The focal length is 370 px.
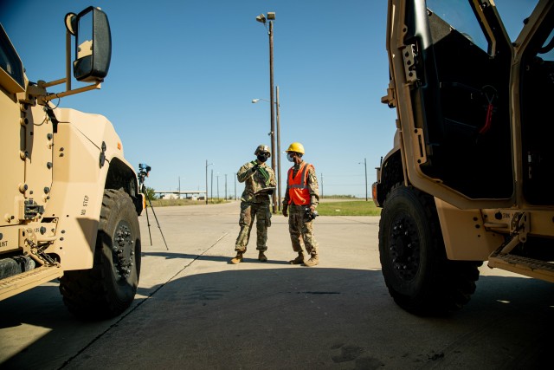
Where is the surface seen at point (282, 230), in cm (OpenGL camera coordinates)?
(18, -144, -1172)

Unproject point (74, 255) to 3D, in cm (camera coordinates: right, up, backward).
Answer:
(-139, -48, -256)

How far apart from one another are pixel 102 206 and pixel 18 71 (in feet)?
3.92

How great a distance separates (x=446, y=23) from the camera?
284 cm

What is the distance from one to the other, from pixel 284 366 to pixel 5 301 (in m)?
3.28

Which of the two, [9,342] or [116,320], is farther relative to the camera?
[116,320]

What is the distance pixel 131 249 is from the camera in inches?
139

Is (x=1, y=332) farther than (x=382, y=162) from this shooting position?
No

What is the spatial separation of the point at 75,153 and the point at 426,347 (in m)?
2.81

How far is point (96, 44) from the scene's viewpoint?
234cm

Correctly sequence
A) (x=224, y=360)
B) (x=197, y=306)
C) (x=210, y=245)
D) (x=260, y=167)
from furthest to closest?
(x=210, y=245) → (x=260, y=167) → (x=197, y=306) → (x=224, y=360)

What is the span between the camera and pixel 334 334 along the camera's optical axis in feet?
9.04

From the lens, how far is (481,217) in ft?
7.95

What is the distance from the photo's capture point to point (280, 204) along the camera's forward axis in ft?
82.7

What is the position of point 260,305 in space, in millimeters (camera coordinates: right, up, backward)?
(-152, -1142, -3543)

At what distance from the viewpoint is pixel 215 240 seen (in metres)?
9.15

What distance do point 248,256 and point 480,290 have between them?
4.01m

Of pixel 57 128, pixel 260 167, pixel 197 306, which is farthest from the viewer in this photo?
pixel 260 167

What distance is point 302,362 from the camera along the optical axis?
2273 millimetres

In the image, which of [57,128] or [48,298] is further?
[48,298]

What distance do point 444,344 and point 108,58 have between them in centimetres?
290

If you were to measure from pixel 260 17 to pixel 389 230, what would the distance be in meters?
19.9

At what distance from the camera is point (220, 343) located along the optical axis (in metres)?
2.60
